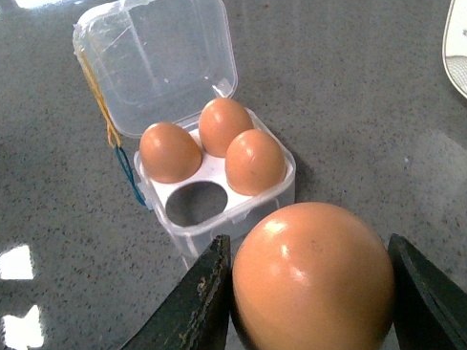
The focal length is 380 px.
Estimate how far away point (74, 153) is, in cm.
35.9
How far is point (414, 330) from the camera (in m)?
0.079
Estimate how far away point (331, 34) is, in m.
0.472
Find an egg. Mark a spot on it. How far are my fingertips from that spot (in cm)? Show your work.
Where the fingertips would meet: pixel (300, 249), depth ≈ 10.0 cm
Egg: pixel (310, 290), depth ≈ 8.1 cm
Ahead = object depth − fingertip depth = 8.1 − 10.0 = -1.9 cm
Right of the fingertips ≈ 0.1 cm
Down from the fingertips ≈ 0.4 cm
Total distance = √(ahead² + right² + down²) = √((-1.9)² + 0.1² + 0.4²) = 1.9 cm
